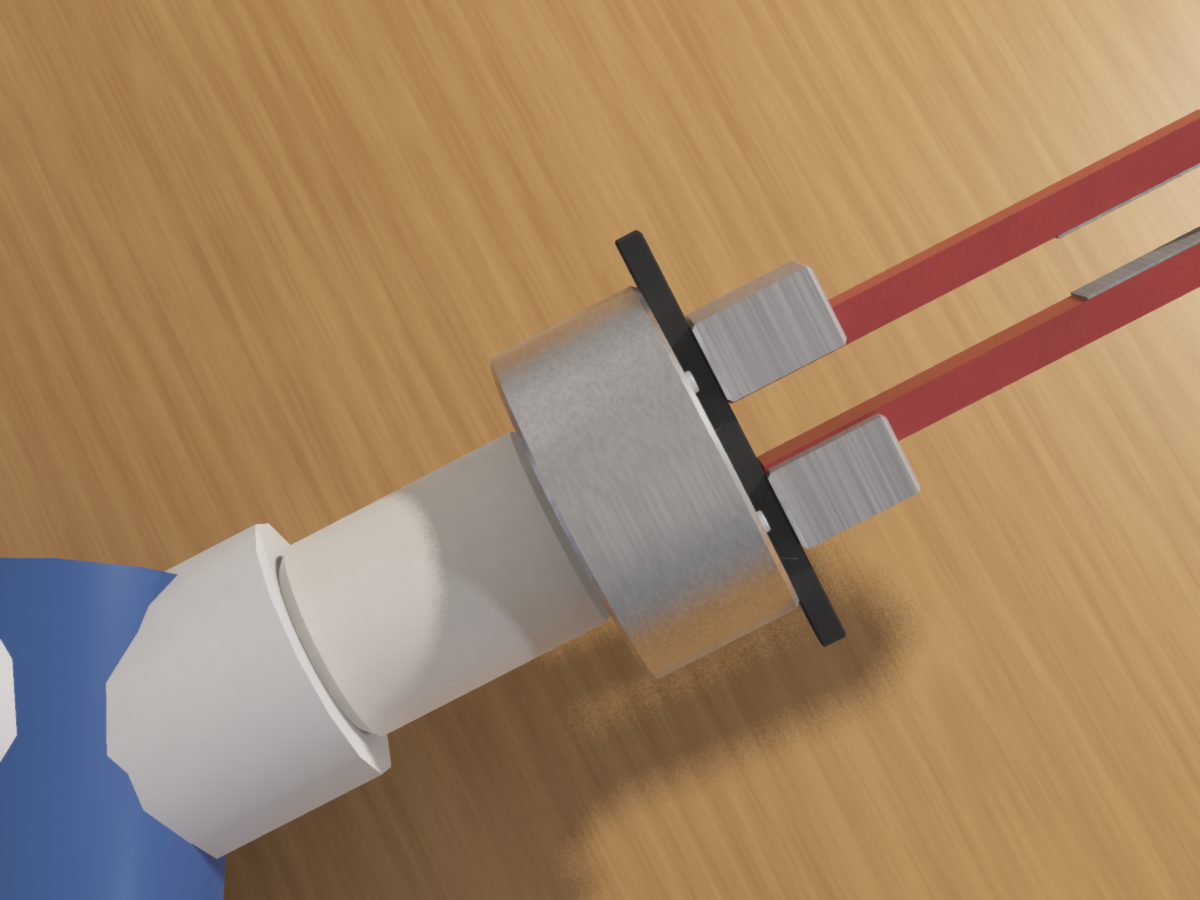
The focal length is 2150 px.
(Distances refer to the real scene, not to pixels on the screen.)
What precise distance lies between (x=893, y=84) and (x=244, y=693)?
26.3 centimetres

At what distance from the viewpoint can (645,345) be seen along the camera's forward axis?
44.3cm

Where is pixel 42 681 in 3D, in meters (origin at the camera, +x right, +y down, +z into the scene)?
(-0.116, 0.048, 0.445)

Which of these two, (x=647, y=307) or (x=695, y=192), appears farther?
(x=695, y=192)

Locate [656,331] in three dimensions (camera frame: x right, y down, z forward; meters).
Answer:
(0.012, -0.025, 0.444)

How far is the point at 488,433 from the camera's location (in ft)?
1.868

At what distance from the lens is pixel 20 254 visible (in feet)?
1.916

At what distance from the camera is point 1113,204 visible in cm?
46.2

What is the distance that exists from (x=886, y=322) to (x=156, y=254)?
220 millimetres

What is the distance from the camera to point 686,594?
17.40 inches

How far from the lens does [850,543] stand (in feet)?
1.840

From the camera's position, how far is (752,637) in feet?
1.819

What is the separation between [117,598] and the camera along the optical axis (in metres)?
0.456

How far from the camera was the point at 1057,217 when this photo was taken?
46.2 centimetres

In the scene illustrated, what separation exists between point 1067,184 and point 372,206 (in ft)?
0.672

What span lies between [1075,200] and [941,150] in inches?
5.20

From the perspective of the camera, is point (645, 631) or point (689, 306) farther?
point (689, 306)

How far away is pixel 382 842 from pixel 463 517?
124 millimetres

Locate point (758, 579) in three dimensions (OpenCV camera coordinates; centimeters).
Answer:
(3.3, 2.7, 44.5)

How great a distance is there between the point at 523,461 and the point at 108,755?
0.106m

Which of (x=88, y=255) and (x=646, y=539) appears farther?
(x=88, y=255)
